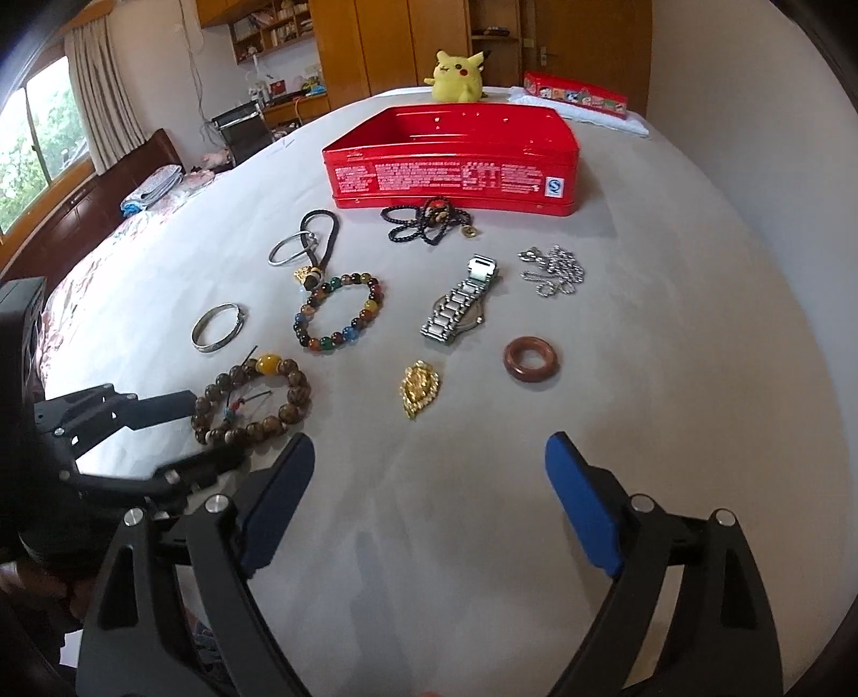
What's farther from the viewpoint: the white sheet seen at x=427, y=564 or the watch? Answer in JSON.
Answer: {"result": "watch"}
Determine the physical width of the gold pendant seen at x=421, y=383. Answer in millimeters. Answer in JSON.
Answer: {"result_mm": 23}
Range to the gold pendant seen at x=421, y=383? Answer in millimeters. Answer in JSON.
Answer: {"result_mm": 173}
